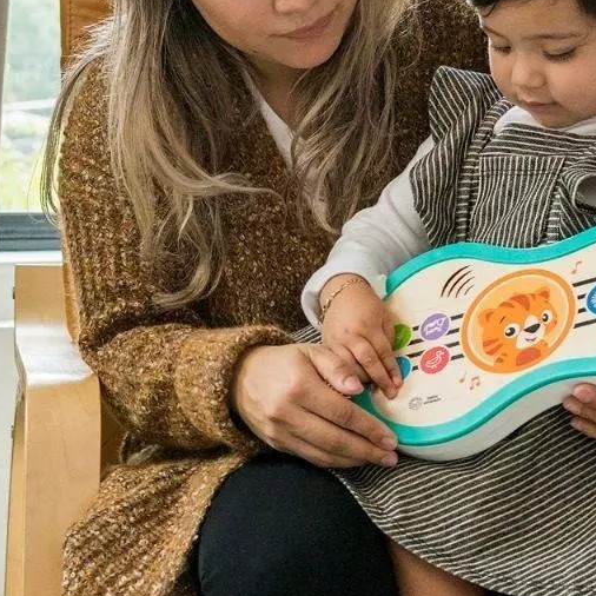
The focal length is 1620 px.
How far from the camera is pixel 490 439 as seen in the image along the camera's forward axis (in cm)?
111

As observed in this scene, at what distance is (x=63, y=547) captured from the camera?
1183 millimetres

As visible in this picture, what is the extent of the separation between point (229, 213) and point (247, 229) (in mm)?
20

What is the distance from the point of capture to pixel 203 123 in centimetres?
135

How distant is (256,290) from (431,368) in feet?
0.79

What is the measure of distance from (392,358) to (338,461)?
91mm

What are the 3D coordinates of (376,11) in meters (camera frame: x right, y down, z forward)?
(0.07, -0.24, 1.38)

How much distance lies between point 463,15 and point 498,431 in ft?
1.61

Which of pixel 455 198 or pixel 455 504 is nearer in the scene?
pixel 455 504

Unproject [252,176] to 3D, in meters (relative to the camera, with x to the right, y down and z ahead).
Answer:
(-0.04, -0.10, 1.36)

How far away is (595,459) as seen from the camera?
112 centimetres

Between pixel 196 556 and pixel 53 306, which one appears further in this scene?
pixel 53 306

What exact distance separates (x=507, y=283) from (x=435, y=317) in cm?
6

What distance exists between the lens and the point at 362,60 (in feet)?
4.48

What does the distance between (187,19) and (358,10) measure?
14cm

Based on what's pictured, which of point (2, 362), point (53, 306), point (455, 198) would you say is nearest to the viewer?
point (455, 198)

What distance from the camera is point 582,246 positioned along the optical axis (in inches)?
44.6

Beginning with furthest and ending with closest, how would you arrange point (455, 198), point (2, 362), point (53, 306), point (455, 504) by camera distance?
point (2, 362), point (53, 306), point (455, 198), point (455, 504)

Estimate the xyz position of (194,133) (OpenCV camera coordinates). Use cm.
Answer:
(-9, -14, 135)

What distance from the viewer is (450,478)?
1.10m

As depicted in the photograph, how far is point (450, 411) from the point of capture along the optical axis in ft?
3.65

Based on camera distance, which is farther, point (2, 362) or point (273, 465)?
point (2, 362)

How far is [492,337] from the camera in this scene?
3.71 ft
